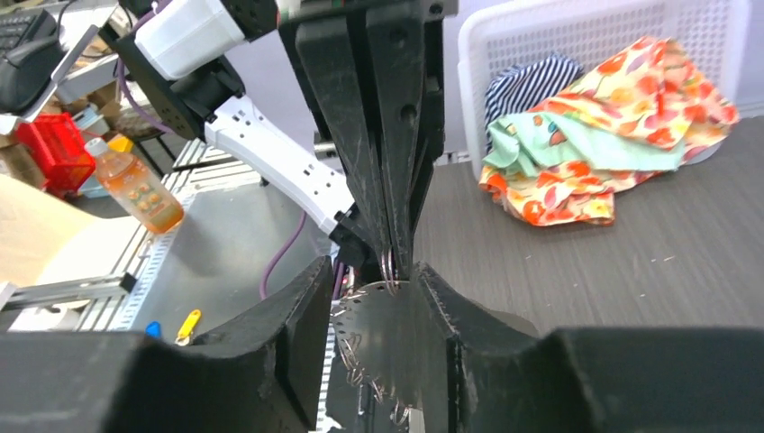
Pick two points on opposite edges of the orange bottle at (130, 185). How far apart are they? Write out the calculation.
Actual size: about 7.6 cm
Edges: (116, 200), (147, 169)
Size in pixels = sqrt((147 - 116)^2 + (200 - 169)^2) = 44 px
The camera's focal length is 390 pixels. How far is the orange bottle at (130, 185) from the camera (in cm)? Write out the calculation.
Distance = focal length * actual size / size in pixels = 390 * 7.6 / 44 = 67.4 cm
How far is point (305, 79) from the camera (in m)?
0.180
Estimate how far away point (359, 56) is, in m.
0.169
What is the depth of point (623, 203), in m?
0.554
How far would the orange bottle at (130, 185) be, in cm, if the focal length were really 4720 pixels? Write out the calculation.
Distance = focal length * actual size / size in pixels = 4720 * 7.6 / 44 = 815.3 cm
